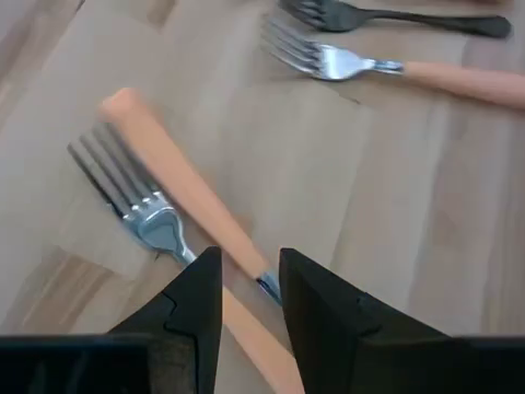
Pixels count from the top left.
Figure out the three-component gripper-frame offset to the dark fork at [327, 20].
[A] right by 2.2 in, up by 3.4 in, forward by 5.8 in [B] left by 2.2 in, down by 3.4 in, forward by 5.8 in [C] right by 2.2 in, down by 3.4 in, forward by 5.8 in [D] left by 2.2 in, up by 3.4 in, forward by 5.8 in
A
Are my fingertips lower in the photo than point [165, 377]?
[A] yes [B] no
B
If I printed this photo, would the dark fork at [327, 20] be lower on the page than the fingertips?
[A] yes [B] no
B
